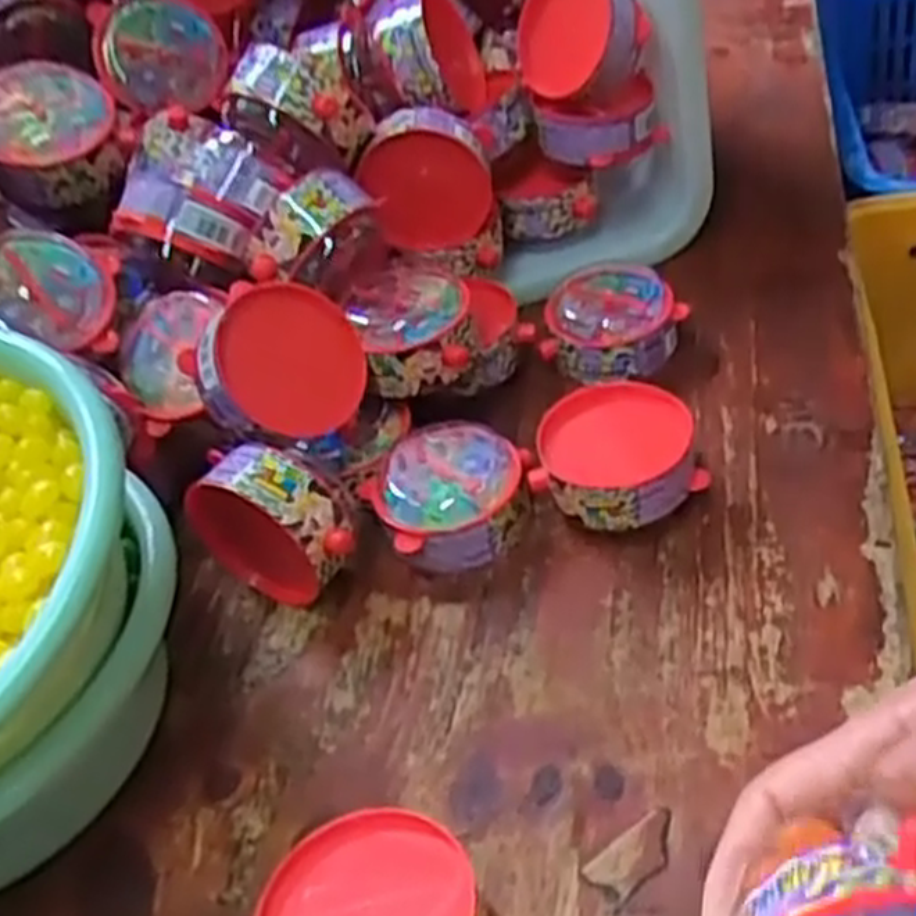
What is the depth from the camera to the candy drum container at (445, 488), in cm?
49.2
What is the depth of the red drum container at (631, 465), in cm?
49.1
